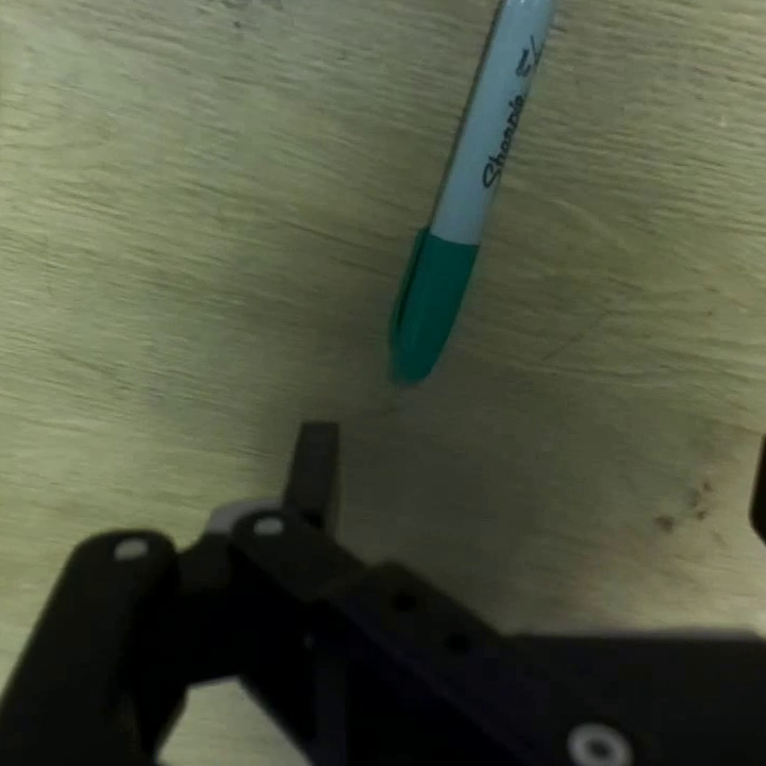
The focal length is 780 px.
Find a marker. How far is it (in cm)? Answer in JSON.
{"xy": [460, 201], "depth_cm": 25.0}
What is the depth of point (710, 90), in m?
0.259
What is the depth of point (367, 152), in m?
0.264
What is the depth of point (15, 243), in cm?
27.4
